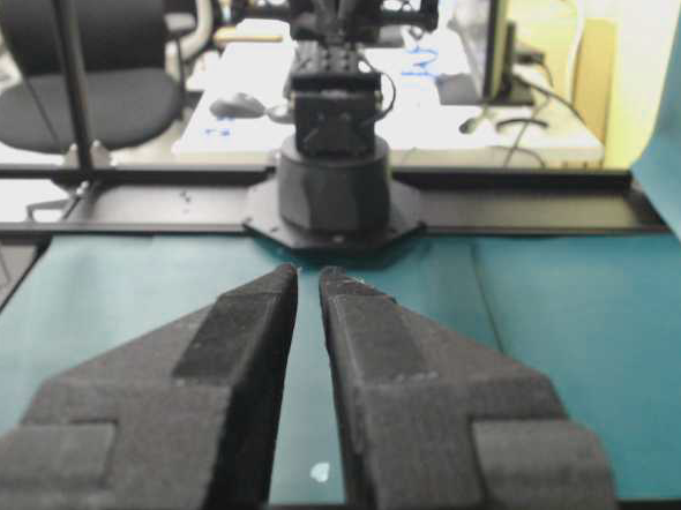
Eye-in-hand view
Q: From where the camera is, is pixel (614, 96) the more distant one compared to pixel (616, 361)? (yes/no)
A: Yes.
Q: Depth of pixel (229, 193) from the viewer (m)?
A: 0.918 m.
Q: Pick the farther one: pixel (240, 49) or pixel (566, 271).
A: Pixel (240, 49).
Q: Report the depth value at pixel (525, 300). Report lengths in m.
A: 0.710 m.
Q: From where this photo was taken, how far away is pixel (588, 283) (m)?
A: 0.739 m.
